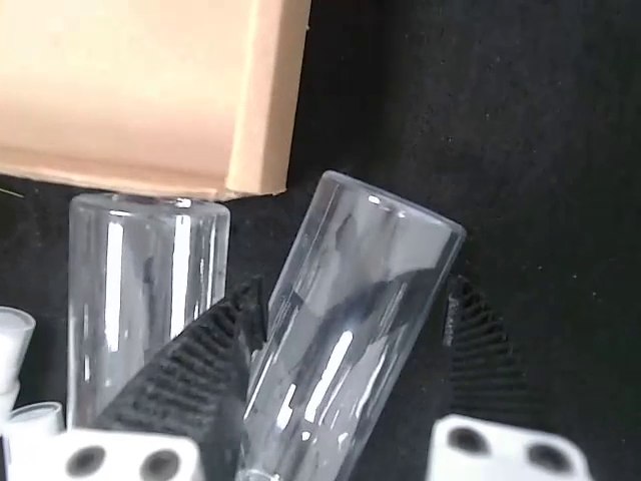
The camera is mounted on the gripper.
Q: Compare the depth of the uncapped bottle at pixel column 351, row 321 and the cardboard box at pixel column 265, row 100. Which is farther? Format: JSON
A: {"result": "uncapped bottle"}
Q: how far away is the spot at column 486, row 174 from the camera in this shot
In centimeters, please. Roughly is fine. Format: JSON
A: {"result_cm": 15}
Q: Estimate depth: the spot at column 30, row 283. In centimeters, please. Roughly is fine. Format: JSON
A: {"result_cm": 16}
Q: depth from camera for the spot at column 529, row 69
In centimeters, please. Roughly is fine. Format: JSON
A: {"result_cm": 14}
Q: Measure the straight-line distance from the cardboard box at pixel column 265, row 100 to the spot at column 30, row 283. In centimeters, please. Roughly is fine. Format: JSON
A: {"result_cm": 13}
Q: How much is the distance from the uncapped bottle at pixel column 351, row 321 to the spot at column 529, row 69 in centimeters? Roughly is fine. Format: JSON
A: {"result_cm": 10}
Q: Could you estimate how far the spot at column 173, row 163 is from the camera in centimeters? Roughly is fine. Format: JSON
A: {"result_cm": 16}
